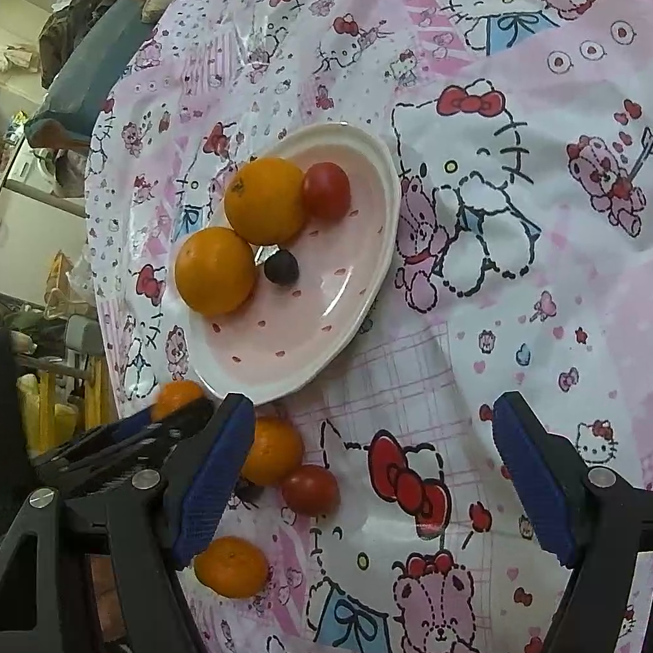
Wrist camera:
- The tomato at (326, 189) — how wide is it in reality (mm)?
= 31
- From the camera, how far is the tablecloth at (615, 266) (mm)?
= 156
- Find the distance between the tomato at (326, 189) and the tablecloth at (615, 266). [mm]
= 173
